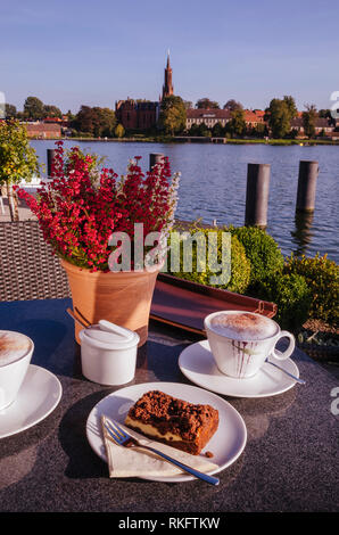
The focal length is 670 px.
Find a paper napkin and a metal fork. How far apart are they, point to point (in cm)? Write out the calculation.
Paper napkin: pixel (147, 459), depth: about 78.8 cm
Metal fork: pixel (133, 442), depth: about 81.5 cm
Difference across the image: about 2.2 cm
Depth difference = 81.5 - 78.8 = 2.7 cm
Straight-line distance = sqrt(difference across the image^2 + depth difference^2) = sqrt(2.2^2 + 2.7^2) = 3.5 cm
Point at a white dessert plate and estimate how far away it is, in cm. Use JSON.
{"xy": [188, 393], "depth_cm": 93.1}
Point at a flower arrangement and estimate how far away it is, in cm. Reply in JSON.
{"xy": [100, 205], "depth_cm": 98.3}
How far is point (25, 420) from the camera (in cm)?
86.2
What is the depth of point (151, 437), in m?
0.823
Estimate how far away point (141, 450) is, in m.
0.796
